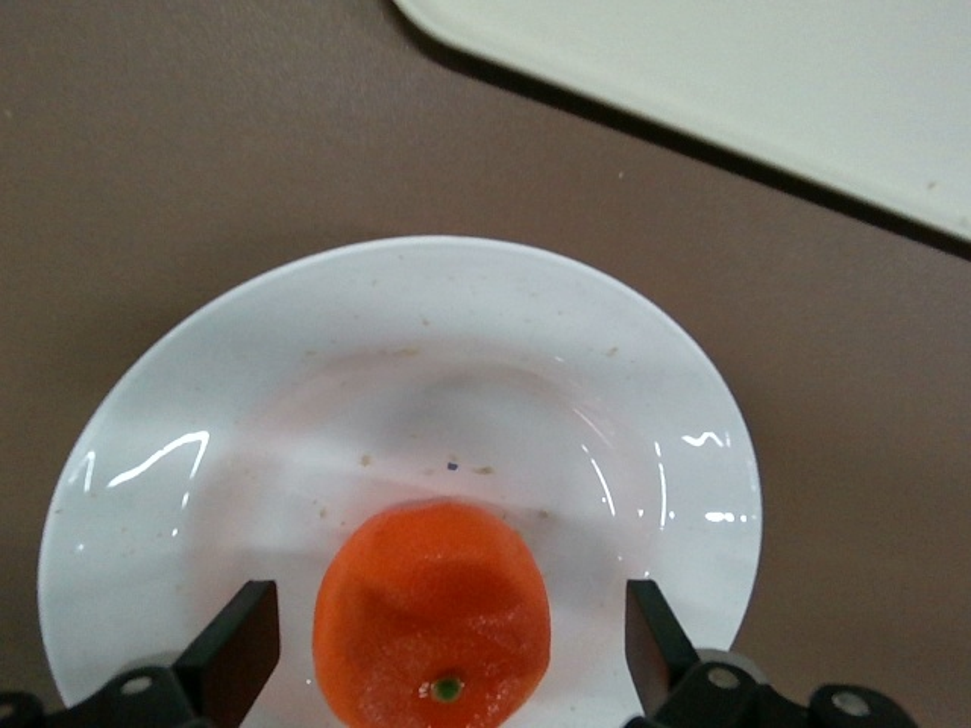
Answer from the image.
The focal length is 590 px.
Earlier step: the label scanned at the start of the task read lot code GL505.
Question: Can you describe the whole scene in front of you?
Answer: A round orange fruit with a small green stem spot sits on a shiny white plate that has a few crumbs on it. The plate rests on a brown surface, and the corner of a flat, off-white object shows at the top right. The two dark fingers of my gripper reach in from the bottom, one on either side of the fruit.

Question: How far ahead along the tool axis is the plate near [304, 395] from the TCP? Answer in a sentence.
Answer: The approach-axis offset between the TCP and the plate near [304, 395] is 0.018 m.

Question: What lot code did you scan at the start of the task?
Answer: The lot code I scanned was GL505.

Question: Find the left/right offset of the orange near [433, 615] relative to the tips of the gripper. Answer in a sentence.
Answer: The TCP must translate sideways to align with the orange near [433, 615], by 0.005 m left.

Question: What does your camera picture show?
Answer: It shows an orange fruit on a white plate on a brown surface, with my open gripper on either side of the fruit.

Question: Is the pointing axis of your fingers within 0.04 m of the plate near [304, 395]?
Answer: No

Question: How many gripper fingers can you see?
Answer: Two fingers

